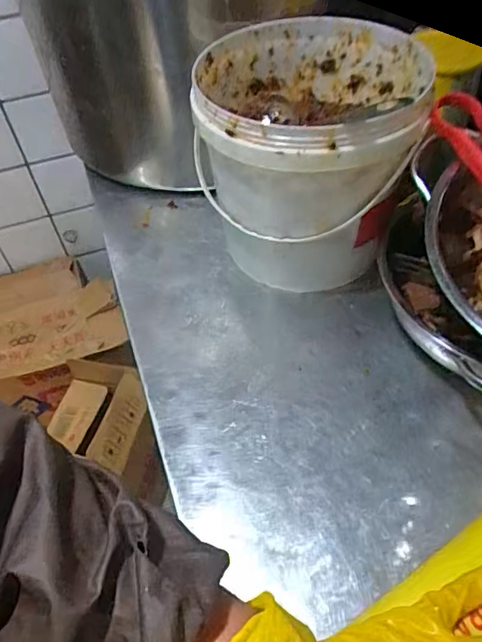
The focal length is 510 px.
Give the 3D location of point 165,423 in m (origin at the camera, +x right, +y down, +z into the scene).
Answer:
(-0.076, 0.103, 0.515)

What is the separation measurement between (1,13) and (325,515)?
3.099 ft

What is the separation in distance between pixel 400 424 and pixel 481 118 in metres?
0.30

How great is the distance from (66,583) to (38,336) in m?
1.09

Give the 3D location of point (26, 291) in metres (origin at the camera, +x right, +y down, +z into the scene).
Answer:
(-0.574, -0.078, 1.369)

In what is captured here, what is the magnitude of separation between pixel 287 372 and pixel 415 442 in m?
0.14

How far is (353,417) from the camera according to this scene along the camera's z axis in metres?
0.51

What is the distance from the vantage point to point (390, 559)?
42.6 cm

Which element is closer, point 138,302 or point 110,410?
point 138,302

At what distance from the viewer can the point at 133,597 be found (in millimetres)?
254

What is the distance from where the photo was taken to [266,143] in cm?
44.3

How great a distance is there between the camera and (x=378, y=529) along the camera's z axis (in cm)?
44.1

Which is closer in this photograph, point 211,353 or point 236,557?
point 236,557

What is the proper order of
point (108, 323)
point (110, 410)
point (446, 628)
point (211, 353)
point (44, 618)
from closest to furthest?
point (44, 618) < point (446, 628) < point (211, 353) < point (110, 410) < point (108, 323)

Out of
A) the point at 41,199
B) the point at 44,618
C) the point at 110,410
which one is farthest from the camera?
the point at 41,199

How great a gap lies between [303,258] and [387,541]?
0.30m

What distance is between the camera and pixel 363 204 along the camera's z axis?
1.672ft

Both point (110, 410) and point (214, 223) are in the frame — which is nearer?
point (214, 223)

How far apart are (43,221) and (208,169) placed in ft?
2.92

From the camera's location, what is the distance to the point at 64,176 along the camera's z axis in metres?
1.21

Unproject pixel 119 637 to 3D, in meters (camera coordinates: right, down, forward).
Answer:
(-0.058, 0.152, 0.246)

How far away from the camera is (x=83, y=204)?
4.200ft

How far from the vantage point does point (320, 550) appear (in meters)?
0.43
